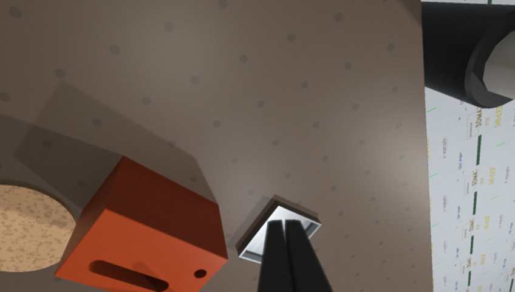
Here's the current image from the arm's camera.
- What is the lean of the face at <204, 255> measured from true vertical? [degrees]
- 90 degrees
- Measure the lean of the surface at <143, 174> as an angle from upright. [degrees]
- 0 degrees
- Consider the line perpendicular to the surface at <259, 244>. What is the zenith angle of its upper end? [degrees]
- 0 degrees
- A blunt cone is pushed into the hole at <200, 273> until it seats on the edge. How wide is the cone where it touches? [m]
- 0.01 m
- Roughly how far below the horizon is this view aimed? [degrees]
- 59 degrees
